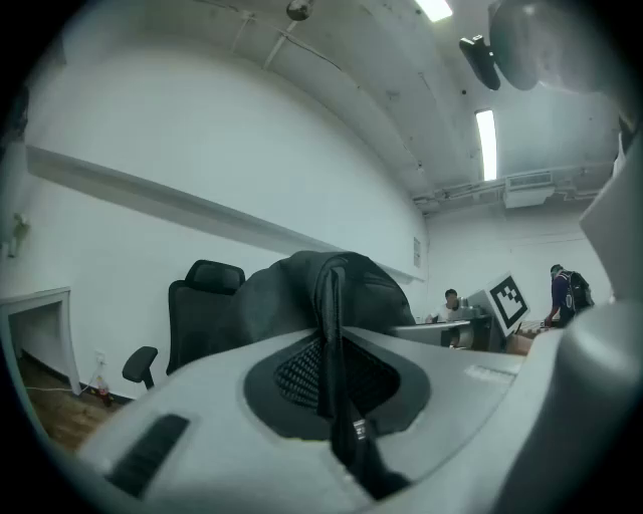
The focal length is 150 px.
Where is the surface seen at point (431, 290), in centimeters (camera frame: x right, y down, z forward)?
(226.9, 73.8, 275.8)

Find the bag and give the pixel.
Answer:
[287,291]

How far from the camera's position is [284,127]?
3.442 feet

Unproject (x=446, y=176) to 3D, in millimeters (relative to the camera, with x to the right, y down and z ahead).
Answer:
(2071, -1343, 1965)

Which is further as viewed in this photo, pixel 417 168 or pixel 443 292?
pixel 443 292

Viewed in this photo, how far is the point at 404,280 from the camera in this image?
2.42 meters

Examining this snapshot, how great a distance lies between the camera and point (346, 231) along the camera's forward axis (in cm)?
139.4

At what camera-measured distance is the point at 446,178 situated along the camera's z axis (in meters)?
2.00

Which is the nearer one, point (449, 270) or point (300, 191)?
point (300, 191)

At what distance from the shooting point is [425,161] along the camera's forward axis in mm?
1834

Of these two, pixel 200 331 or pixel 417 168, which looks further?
pixel 417 168

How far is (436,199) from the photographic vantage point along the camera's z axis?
250.4 centimetres

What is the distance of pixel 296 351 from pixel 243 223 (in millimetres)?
1116

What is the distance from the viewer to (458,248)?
251.1 centimetres

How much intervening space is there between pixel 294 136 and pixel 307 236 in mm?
907

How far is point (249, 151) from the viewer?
87.3 centimetres

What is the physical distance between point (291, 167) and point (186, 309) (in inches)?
47.81

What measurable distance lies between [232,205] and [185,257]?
44.8 cm
